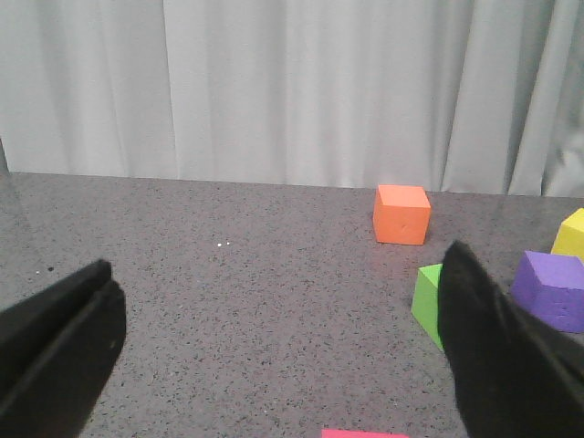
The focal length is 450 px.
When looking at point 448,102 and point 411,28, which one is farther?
point 448,102

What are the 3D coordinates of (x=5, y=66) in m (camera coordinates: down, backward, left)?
(-0.203, -0.689, 0.438)

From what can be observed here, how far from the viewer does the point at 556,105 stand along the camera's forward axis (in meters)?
0.67

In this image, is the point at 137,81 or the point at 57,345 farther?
the point at 137,81

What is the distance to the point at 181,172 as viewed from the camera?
0.76 metres

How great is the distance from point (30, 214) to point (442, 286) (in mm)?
688

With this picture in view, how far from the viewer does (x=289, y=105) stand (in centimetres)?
70.3

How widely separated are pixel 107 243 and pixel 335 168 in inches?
14.53

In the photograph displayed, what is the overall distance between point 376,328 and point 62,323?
434 millimetres

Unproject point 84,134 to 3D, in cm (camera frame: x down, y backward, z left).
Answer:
(-10.5, -73.7, 34.1)

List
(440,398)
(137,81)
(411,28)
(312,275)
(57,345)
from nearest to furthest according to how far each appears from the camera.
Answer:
(57,345), (440,398), (312,275), (411,28), (137,81)

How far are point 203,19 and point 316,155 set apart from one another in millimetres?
266

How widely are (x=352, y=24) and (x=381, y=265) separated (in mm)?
345

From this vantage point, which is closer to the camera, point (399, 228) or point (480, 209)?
point (399, 228)

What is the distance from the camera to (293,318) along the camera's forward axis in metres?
0.49

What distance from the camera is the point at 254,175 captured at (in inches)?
29.85

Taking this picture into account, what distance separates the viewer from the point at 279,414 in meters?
0.39

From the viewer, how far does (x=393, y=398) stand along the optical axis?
1.322 feet

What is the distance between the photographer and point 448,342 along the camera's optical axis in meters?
0.10

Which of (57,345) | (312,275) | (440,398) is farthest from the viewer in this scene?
(312,275)

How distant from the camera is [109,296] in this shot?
0.09 m

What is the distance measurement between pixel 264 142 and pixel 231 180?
9.0cm

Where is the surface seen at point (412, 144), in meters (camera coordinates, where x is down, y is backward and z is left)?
(-0.087, -0.720, -0.193)
